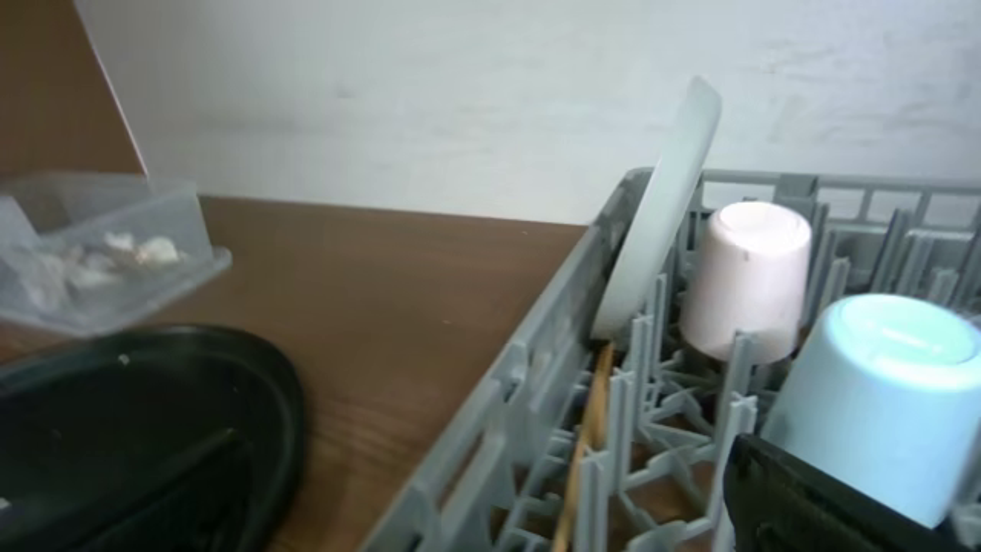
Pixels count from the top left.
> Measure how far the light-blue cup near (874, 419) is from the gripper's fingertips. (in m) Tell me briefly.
It's 0.179 m.
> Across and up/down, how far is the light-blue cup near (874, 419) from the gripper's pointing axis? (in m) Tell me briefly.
Go 0.150 m right and 0.059 m down.
